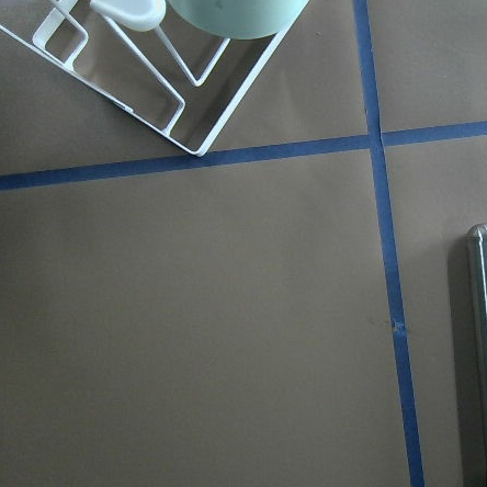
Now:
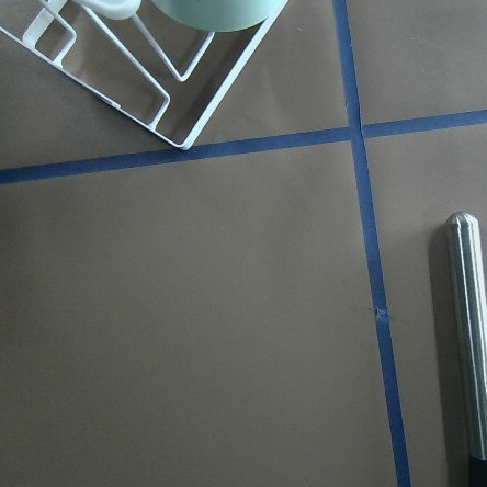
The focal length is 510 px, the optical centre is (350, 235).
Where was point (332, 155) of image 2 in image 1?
[351, 163]
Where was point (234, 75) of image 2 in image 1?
[251, 79]
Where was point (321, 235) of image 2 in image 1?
[339, 245]
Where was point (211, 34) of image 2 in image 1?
[228, 38]
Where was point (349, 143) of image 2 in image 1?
[368, 151]
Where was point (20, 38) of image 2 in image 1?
[29, 40]
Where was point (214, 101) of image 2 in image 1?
[230, 107]
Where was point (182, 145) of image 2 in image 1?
[197, 151]
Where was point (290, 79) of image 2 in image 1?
[308, 84]
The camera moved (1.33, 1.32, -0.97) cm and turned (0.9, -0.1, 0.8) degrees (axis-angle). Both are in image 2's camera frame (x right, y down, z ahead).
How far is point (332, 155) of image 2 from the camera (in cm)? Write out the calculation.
Same point in image 1: (351, 163)
Lens distortion: small
Corrected for the turn = (351, 163) rotated by (-0.9, 0.1, -0.8) degrees = (351, 171)
Disparity in x = 351 − 332 = 19 px
Pixels from centre = 351 − 350 = 1 px
Depth = (focal length × move right − pixels from centre × move ahead) / disparity = (510 × 1.33 − 1 × (-0.97)) / 19 = (678.3 − (-0.97)) / 19 = 679.27 / 19 = 35.8 cm
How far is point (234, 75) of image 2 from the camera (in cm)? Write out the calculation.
Same point in image 1: (251, 79)
Lens distortion: small
Corrected for the turn = (251, 79) rotated by (-0.9, 0.1, -0.8) degrees = (250, 89)
Disparity in x = 250 − 234 = 16 px
Pixels from centre = 250 − 350 = -100 px
Depth = (focal length × move right − pixels from centre × move ahead) / disparity = (510 × 1.33 − (-100) × (-0.97)) / 16 = (678.3 − 97) / 16 = 581.3 / 16 = 36.3 cm
